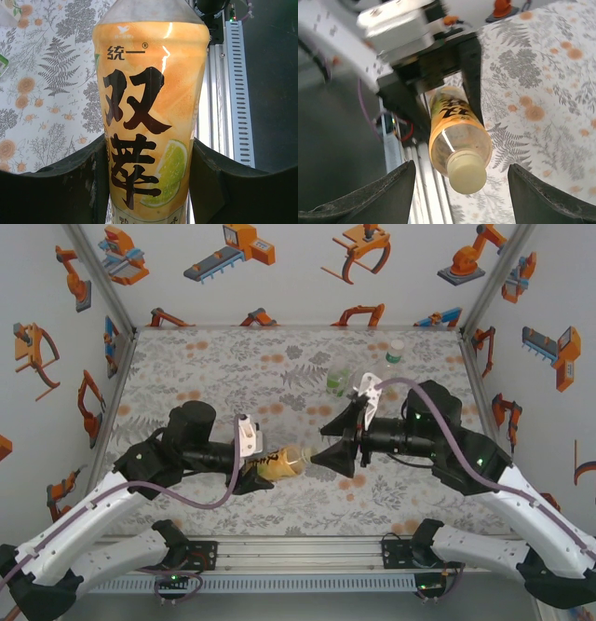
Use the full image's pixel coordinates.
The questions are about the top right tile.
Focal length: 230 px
Depth-wise, along the approach, the pale yellowish cap seen at (466, 172) lies in front of the fingers by 1.0 centimetres.
Centering the tool tip on the pale yellowish cap seen at (466, 172) calls for a sideways translation of 0.4 centimetres to the right.
